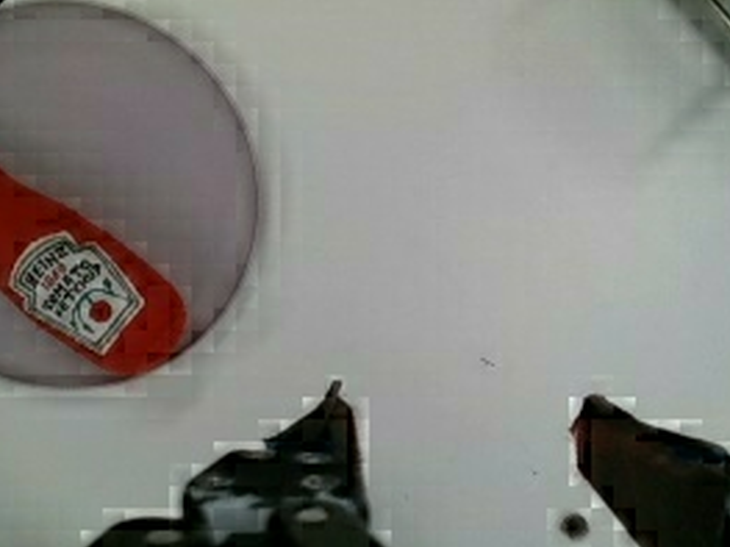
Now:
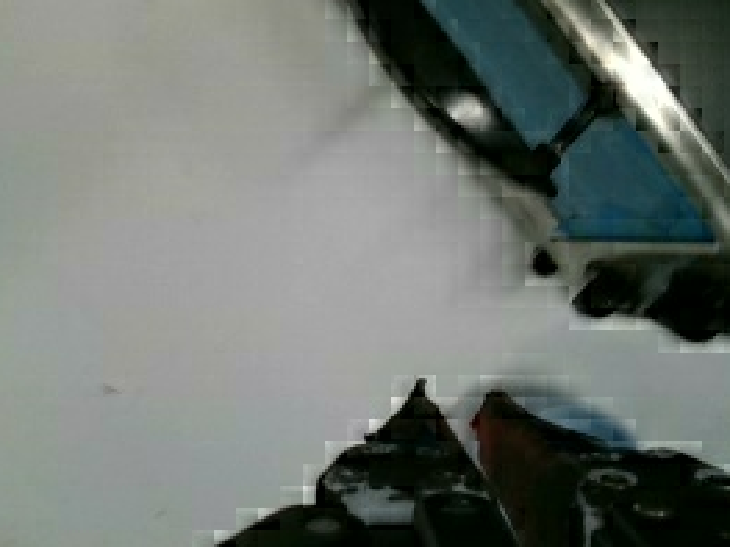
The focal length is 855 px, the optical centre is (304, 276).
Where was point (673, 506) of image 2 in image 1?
on the gripper
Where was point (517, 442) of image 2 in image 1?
on the gripper
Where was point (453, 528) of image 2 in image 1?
on the gripper
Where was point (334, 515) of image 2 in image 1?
on the gripper
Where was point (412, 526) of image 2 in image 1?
on the gripper
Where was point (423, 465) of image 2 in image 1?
on the gripper
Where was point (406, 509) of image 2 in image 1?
on the gripper
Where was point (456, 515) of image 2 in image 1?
on the gripper
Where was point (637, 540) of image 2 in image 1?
on the gripper
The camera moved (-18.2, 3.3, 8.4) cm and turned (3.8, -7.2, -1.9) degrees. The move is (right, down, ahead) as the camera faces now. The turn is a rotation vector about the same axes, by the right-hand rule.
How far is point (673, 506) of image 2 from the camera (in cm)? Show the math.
Same point in image 1: it moves with the camera, so can't triangulate
Estimated depth: about 11.4 cm
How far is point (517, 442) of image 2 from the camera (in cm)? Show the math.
Same point in image 1: it moves with the camera, so can't triangulate
Estimated depth: about 15.1 cm
